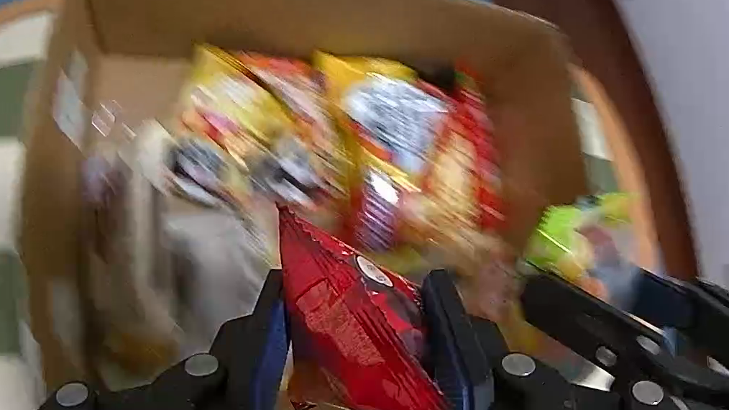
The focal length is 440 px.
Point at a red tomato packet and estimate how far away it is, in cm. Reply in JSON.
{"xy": [354, 314], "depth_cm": 9.4}
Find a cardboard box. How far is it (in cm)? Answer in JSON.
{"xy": [130, 22], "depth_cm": 24.7}
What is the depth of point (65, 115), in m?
0.220
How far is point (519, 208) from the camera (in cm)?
32.6
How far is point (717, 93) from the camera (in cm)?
131.5
